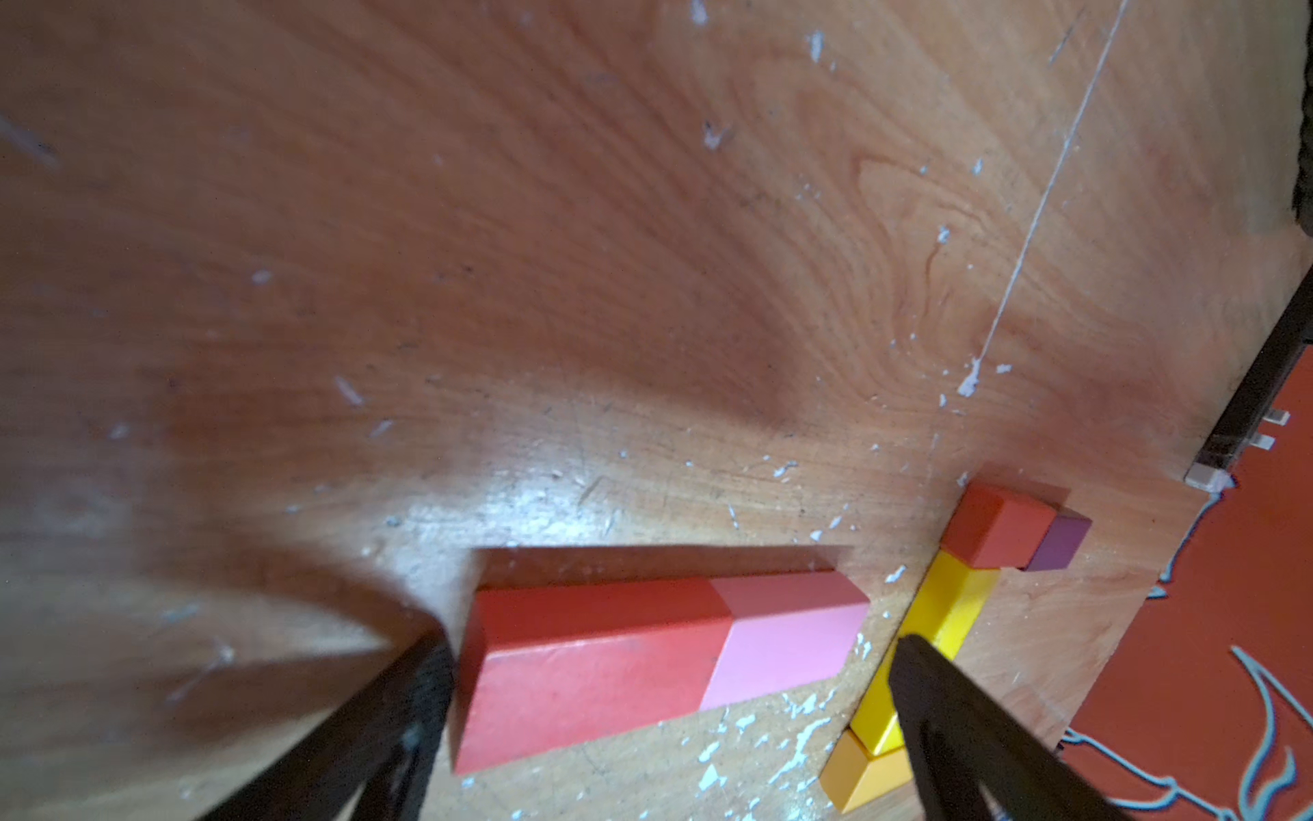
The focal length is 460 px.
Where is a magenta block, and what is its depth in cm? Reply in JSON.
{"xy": [800, 614], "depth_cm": 12.8}
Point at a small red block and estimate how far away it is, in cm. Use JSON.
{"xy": [1000, 523], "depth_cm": 18.0}
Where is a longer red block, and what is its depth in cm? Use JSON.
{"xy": [581, 662], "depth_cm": 9.4}
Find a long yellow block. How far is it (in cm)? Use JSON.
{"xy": [946, 608], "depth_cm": 18.7}
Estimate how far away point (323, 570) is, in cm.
7.7
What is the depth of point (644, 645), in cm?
10.1
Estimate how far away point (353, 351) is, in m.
0.07
